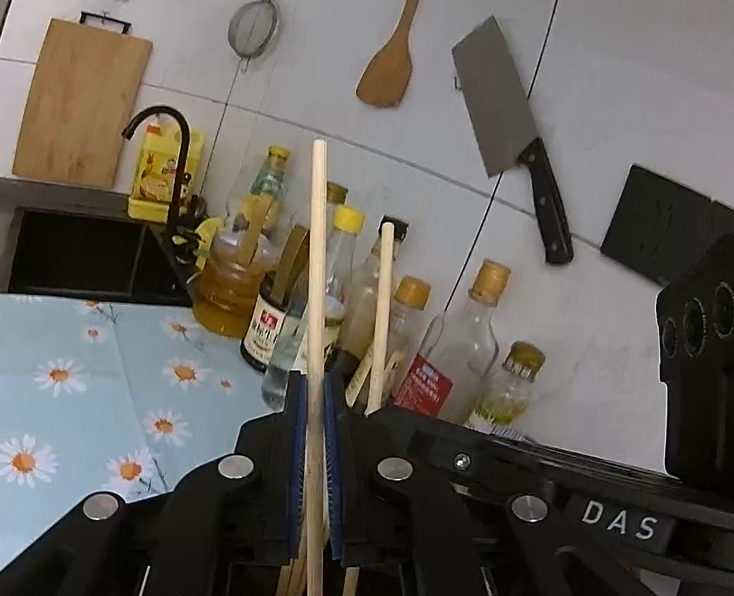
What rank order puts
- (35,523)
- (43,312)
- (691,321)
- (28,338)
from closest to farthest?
1. (691,321)
2. (35,523)
3. (28,338)
4. (43,312)

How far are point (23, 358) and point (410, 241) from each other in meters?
0.48

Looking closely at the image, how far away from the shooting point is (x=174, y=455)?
364mm

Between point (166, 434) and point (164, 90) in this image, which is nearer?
point (166, 434)

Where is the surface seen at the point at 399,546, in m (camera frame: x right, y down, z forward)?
(0.007, 0.045, 0.069)

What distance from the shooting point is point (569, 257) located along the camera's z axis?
375mm

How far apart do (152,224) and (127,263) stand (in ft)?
0.36

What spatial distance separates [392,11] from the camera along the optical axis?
553 millimetres

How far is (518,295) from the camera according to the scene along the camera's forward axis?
0.42 meters

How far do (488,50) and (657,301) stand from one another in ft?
1.25

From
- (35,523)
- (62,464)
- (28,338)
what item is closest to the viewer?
(35,523)

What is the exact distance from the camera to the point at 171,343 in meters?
0.53

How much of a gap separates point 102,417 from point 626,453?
500 mm

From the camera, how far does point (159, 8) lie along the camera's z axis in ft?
2.40

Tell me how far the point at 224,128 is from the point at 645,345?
0.98 meters

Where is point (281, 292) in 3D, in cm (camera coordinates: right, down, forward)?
(-10.2, -0.6, 51.2)

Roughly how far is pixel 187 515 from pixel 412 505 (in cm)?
4.0

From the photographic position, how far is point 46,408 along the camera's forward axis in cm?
32.9

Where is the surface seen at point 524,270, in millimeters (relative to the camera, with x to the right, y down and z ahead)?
(160, -26, 420)

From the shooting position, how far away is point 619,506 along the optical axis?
0.286 feet

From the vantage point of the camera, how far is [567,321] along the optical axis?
15.09 inches

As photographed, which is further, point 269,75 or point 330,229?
point 269,75
